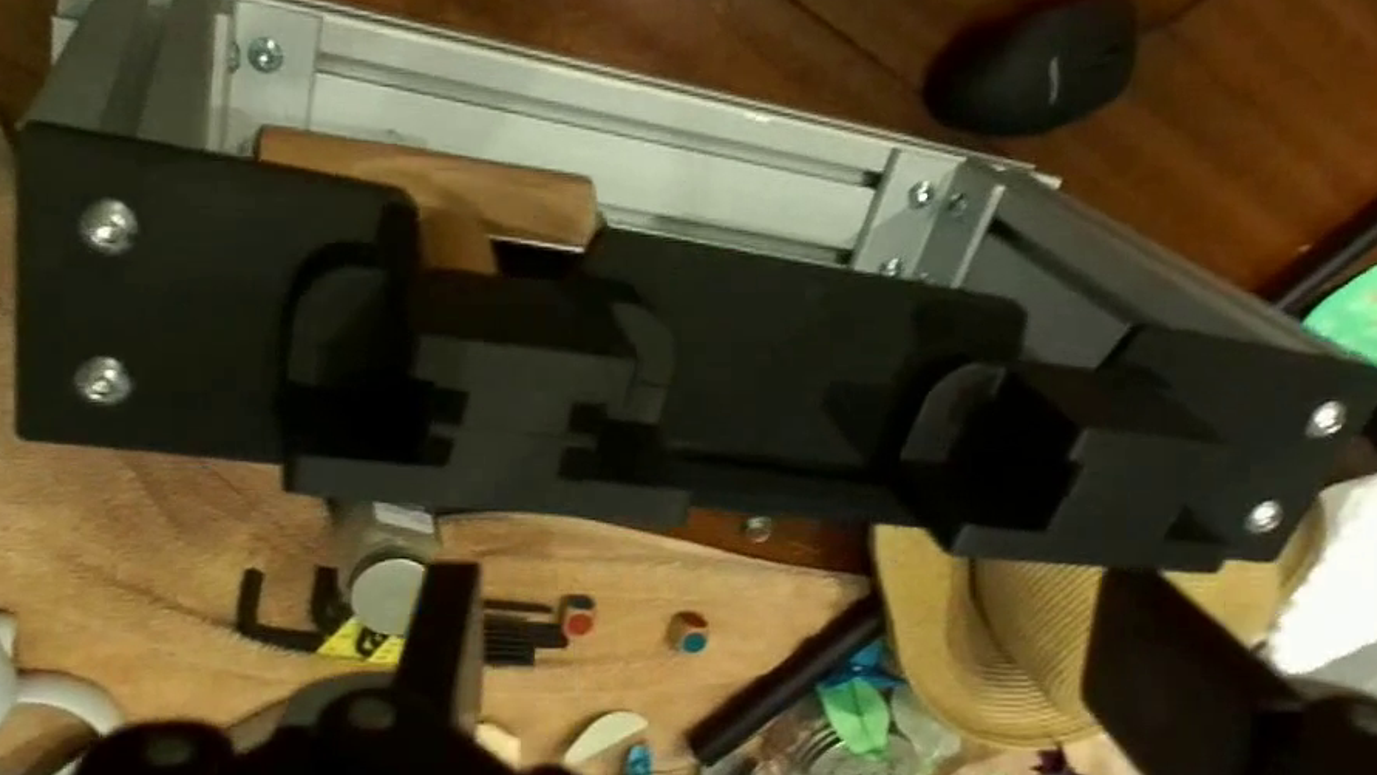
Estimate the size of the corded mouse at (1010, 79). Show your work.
True span ≈ 10.6 cm
Opposite edges: (927, 105), (1136, 41)
Apparent span = √((1136 − 927)² + (105 − 41)²) = 219 px
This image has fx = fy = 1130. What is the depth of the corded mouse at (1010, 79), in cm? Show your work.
Depth = focal length × true span ÷ apparent span = 1130 × 10.6 ÷ 219 = 54.7 cm
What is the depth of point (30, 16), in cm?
47.2
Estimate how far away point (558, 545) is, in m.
0.66
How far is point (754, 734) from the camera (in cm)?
77.1
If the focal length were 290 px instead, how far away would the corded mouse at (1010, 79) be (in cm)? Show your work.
Depth = focal length × true span ÷ apparent span = 290 × 10.6 ÷ 219 = 14.0 cm
